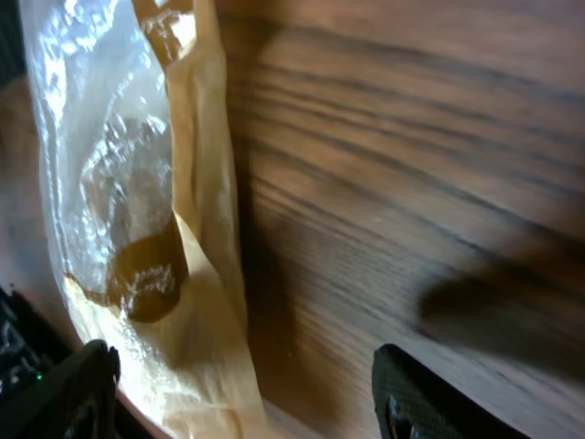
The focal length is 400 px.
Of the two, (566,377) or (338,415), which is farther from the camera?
(338,415)

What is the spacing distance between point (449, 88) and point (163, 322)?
0.092 metres

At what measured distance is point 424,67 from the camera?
75 mm

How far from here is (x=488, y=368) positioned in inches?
3.81

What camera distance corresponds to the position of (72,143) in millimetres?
113

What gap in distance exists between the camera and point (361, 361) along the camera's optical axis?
12.3 cm

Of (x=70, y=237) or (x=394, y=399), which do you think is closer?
(x=394, y=399)

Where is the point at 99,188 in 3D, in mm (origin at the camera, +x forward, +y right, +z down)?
(109, -56, -9)

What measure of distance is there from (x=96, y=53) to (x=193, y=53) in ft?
0.103

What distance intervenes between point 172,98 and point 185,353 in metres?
0.071

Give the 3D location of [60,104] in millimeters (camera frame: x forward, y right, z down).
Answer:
(112, -70, -35)

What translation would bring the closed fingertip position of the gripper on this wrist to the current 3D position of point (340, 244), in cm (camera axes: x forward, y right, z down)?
(1.2, 2.2, -2.8)

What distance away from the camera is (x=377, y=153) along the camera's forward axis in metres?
0.088

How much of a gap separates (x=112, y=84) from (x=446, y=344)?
10.8 centimetres

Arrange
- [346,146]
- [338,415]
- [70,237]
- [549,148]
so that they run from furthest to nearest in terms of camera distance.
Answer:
[338,415], [70,237], [346,146], [549,148]

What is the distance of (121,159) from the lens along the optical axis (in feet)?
0.338

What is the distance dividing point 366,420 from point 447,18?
0.121 meters

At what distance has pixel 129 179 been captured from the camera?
0.103m

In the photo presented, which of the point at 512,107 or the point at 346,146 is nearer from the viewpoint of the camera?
the point at 512,107

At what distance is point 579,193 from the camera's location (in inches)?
2.75

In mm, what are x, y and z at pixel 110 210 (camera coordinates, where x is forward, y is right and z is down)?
(108, -52, -3)

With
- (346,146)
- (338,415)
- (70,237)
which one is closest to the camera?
(346,146)

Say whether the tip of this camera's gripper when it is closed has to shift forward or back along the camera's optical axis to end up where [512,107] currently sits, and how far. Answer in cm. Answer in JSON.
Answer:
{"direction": "back", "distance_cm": 2.5}

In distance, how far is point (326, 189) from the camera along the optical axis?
10.1cm

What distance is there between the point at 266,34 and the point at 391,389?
0.083 metres

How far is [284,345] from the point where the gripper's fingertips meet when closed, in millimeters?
52

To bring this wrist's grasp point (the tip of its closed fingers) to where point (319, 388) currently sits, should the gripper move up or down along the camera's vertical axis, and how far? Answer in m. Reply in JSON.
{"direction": "down", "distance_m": 0.026}
